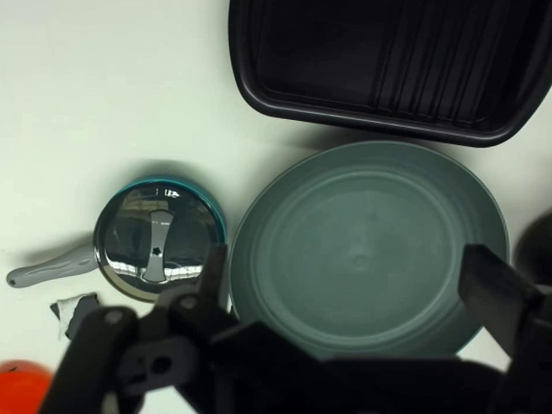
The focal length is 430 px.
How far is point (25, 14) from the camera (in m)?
0.344
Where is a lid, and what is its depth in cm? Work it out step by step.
Pixel: (159, 228)
Edge pixels: (99, 261), (218, 209)
Size in pixels = sqrt((218 - 99)**2 + (261 - 209)**2) = 130 px
Actual size ~ 11.9 cm
Depth = focal length * actual size / size in pixels = 430 * 11.9 / 130 = 39.4 cm
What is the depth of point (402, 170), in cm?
37.9
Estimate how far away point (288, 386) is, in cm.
8.0
